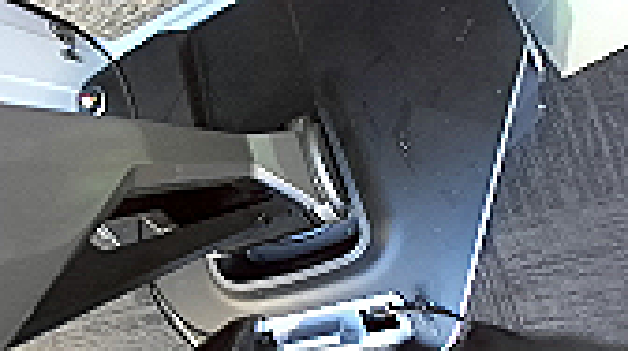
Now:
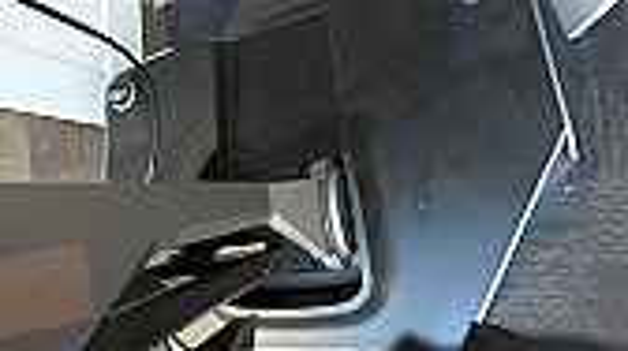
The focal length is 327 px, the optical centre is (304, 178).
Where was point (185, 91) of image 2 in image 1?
[154, 85]
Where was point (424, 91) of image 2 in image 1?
[387, 35]
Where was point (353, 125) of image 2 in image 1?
[324, 82]
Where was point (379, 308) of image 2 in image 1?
[381, 252]
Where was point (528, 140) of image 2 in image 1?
[495, 60]
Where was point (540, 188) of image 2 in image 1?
[513, 104]
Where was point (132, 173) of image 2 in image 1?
hidden
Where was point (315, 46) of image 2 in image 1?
[275, 16]
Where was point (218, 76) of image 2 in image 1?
[184, 64]
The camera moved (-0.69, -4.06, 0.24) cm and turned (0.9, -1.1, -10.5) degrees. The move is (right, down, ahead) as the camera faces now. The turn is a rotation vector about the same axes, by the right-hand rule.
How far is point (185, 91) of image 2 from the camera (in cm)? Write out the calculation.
Match in image 1: (154, 85)
Lens distortion: small
Without the rotation = (154, 85) rotated by (-0.9, 1.1, 10.5) degrees = (181, 66)
Disparity in y = 66 − 91 = -25 px
Pixels from centre = 66 − 178 = -112 px
Depth = (focal length × move down − pixels from centre × move ahead) / disparity = (327 × (-4.06) − (-112) × 0.24) / (-25) = (-1327.62 − (-26.88)) / (-25) = -1300.74 / (-25) = 52.0 cm
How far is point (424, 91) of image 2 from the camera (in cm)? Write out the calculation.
Match in image 1: (387, 35)
Lens distortion: small
Without the rotation = (387, 35) rotated by (-0.9, 1.1, 10.5) degrees = (417, 58)
Disparity in y = 58 − 91 = -33 px
Pixels from centre = 58 − 178 = -120 px
Depth = (focal length × move down − pixels from centre × move ahead) / disparity = (327 × (-4.06) − (-120) × 0.24) / (-33) = (-1327.62 − (-28.8)) / (-33) = -1298.82 / (-33) = 39.4 cm
